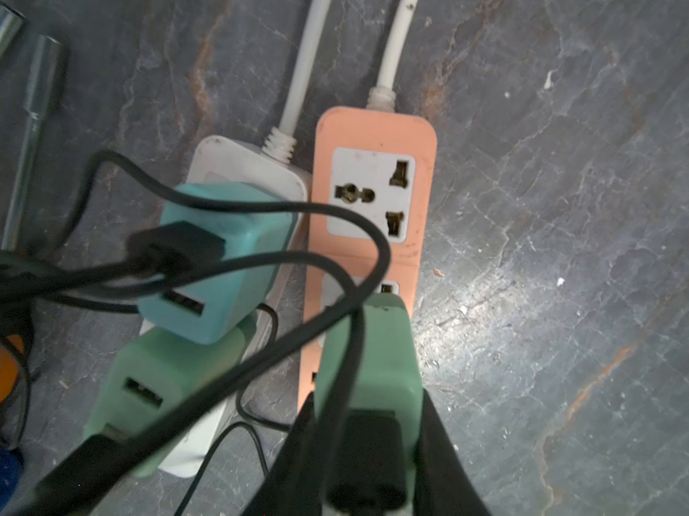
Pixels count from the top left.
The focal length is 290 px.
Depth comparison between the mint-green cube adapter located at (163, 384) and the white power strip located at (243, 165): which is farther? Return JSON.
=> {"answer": "white power strip"}
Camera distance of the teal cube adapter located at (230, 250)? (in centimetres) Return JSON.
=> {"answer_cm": 8.0}
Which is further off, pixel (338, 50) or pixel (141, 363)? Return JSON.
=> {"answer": "pixel (338, 50)"}
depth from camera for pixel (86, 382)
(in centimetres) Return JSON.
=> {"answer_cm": 18.7}
